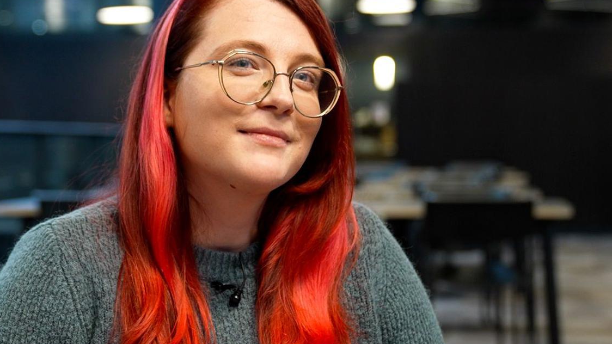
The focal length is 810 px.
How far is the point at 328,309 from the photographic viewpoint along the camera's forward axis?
4.00ft

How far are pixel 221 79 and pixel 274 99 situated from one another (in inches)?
3.1

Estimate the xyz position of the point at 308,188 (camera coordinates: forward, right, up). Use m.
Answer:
(1.31, 0.00, -0.03)

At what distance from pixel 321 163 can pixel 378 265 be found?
19cm

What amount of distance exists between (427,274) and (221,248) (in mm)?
2880

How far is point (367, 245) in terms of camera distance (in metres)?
1.32

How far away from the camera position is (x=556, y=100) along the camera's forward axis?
34.1 ft

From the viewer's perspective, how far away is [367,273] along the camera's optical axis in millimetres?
1285

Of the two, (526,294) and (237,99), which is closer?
(237,99)

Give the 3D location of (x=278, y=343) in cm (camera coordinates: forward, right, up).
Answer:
(117, -4, -25)

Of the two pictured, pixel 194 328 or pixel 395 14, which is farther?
pixel 395 14

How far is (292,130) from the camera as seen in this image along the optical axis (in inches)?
46.1

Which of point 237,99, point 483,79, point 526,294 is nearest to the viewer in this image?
point 237,99

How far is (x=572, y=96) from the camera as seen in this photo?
34.0 ft

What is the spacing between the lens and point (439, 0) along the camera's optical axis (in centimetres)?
1109

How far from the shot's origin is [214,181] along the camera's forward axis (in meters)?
1.18

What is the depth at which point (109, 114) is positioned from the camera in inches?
479

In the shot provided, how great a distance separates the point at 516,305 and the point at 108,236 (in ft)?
15.9

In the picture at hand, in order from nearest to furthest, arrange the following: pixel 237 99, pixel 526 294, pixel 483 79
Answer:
pixel 237 99, pixel 526 294, pixel 483 79

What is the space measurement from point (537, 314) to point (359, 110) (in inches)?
239

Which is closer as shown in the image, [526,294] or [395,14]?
[526,294]

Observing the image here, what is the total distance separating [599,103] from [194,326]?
10.1 meters

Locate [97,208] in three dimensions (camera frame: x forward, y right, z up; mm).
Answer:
(1199, -310, -55)
